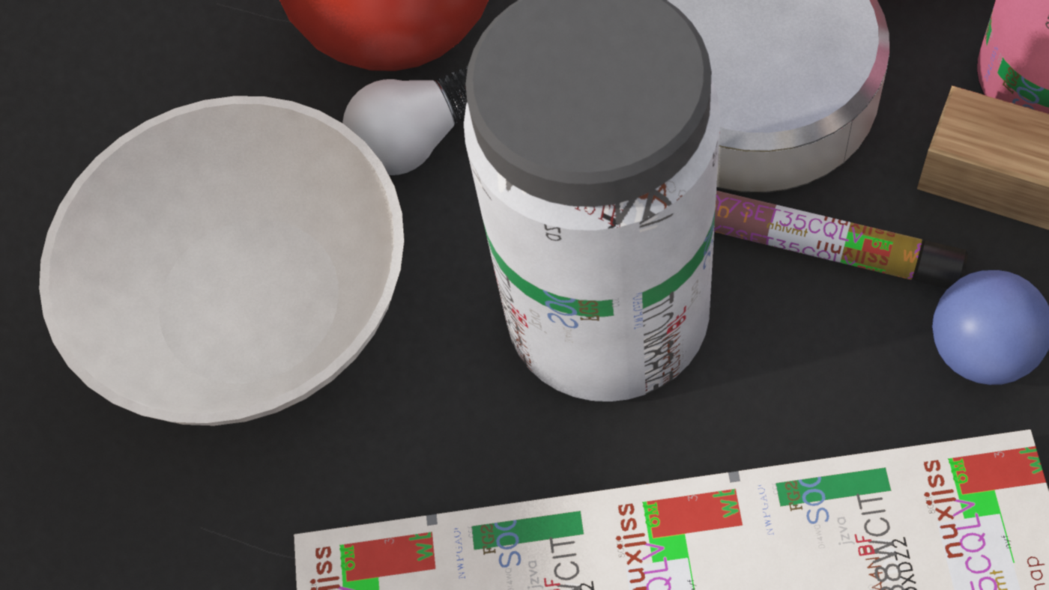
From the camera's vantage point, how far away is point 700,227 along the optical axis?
399 millimetres

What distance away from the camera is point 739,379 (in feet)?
1.558

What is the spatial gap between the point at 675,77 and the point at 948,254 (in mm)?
152

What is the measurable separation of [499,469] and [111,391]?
0.120 m

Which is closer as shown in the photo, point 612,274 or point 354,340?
point 612,274

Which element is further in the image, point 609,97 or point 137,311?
point 137,311

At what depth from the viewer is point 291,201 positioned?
0.508 m

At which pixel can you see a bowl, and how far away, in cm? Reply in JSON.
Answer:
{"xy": [222, 260], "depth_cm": 50.6}

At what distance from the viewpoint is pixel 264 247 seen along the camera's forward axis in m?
0.507

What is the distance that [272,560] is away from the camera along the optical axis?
0.462 metres

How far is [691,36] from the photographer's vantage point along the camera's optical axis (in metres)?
0.368

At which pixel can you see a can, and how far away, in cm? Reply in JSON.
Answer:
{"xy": [790, 84], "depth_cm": 48.1}

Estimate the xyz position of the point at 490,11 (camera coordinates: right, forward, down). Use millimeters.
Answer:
(-12, 547, -104)

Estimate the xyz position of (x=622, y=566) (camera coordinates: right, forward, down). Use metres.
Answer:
(0.029, 0.440, 0.080)

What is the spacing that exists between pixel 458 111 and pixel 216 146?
0.082m

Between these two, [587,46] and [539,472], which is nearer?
[587,46]

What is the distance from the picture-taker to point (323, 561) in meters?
0.448

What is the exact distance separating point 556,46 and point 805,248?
0.148 m

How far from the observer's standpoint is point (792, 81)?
1.578 ft
